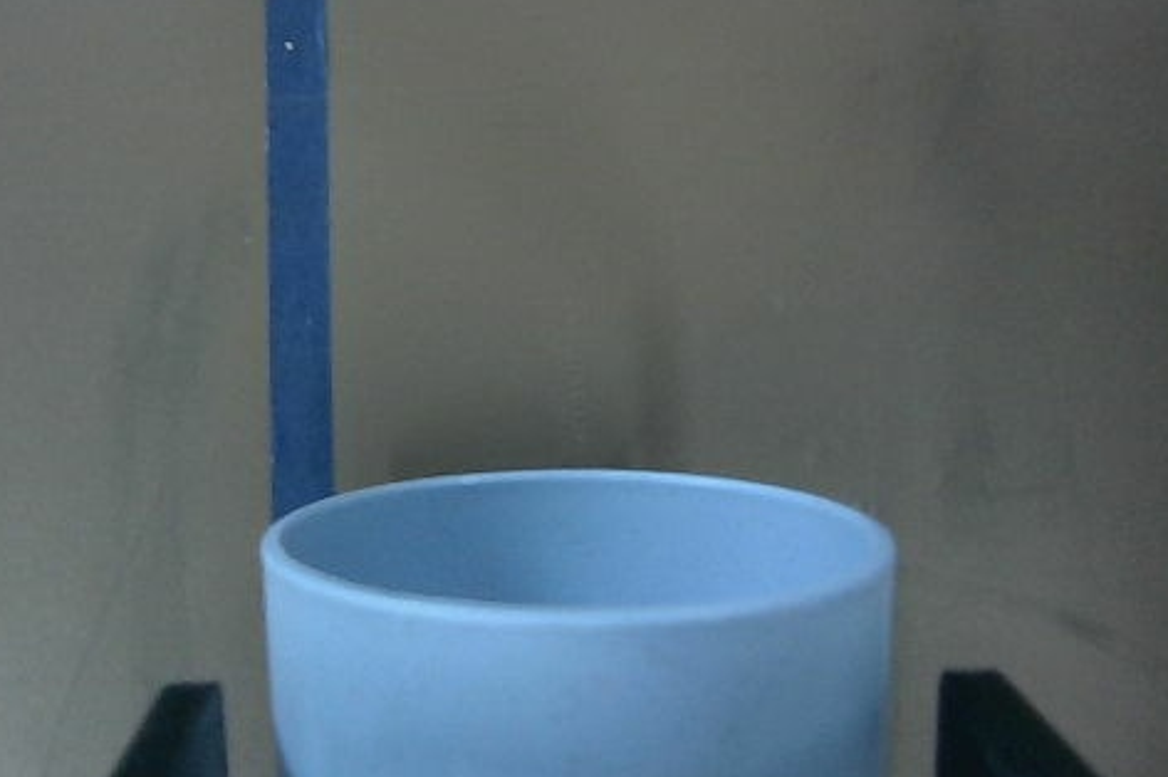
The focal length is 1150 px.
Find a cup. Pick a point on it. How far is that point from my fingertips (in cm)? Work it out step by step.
Where the fingertips would meet: at (573, 702), depth ≈ 16.0 cm
Cup: at (545, 674), depth ≈ 11.1 cm
Forward = object depth - fingertip depth = 11.1 - 16.0 = -4.9 cm
Right of the fingertips ≈ -0.6 cm
Down from the fingertips ≈ -2.1 cm
Total distance = sqrt(forward^2 + right^2 + down^2) = sqrt((-4.9)^2 + (-0.6)^2 + (-2.1)^2) = 5.4 cm
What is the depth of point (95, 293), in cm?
18.5
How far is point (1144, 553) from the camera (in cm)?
19.6
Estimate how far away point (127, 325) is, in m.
0.18
